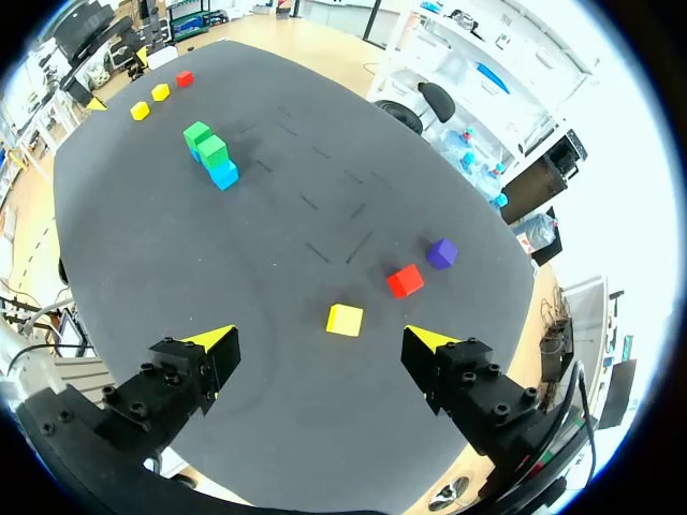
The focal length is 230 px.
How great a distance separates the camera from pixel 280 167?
1.028ft

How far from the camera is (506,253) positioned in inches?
14.20

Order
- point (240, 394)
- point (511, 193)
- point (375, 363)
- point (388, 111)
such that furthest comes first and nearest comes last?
1. point (511, 193)
2. point (388, 111)
3. point (375, 363)
4. point (240, 394)

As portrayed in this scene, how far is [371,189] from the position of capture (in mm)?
332

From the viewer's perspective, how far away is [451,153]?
99.2 cm

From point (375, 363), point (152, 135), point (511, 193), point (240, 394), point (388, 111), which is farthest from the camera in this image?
point (511, 193)

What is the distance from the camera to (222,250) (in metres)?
0.258

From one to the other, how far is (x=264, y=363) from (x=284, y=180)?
24.0 centimetres

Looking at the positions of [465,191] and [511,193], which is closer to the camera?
[465,191]

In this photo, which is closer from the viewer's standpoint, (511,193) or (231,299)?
(231,299)

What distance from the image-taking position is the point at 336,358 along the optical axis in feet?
0.801

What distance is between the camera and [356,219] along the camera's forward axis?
30.9 centimetres

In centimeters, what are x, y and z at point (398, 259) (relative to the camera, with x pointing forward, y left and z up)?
(30.2, -9.7, -1.3)

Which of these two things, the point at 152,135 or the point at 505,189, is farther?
the point at 505,189

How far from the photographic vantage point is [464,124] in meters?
1.226

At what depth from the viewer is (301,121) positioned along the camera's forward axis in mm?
355

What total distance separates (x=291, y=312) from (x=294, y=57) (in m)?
2.483

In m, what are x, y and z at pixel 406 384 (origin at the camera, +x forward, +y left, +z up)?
(0.247, -0.102, -0.178)

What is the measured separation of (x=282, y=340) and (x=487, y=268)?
35.9 cm

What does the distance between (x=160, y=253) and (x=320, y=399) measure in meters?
0.271

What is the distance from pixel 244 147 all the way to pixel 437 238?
13.24 inches

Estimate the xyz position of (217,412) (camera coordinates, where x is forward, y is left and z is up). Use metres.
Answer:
(0.192, 0.131, -0.193)

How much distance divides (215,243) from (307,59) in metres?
2.380
